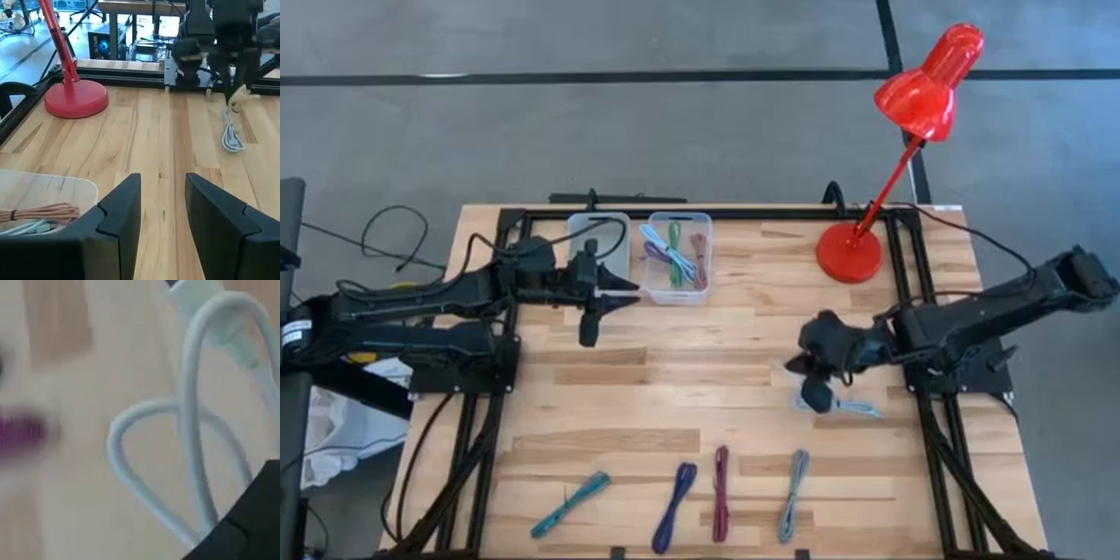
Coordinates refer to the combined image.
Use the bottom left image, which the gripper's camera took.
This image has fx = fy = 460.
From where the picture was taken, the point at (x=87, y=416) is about 29.0 centimetres away.
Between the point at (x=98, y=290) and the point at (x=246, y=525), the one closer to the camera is the point at (x=246, y=525).
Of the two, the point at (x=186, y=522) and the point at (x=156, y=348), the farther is the point at (x=156, y=348).
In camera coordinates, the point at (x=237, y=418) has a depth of 24.5 centimetres.
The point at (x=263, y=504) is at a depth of 7.9 centimetres.
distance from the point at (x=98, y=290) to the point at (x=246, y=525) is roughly 27.9 centimetres
